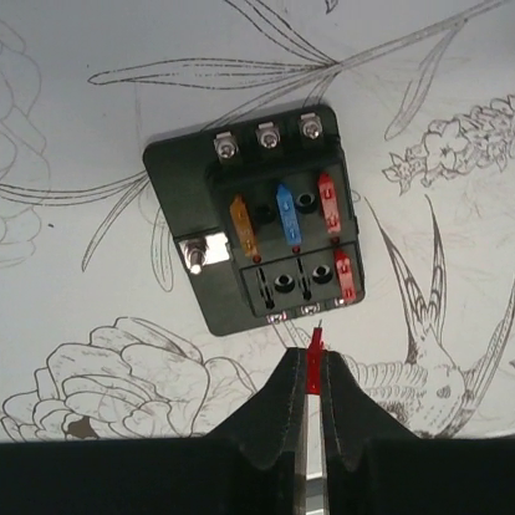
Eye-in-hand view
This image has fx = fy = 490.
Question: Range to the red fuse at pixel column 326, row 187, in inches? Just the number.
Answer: 6.5

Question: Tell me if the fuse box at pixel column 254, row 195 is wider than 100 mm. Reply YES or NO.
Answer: NO.

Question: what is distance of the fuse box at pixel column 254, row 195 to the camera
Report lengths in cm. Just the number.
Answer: 17.0

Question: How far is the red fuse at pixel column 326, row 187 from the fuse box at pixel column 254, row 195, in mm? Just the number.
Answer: 25

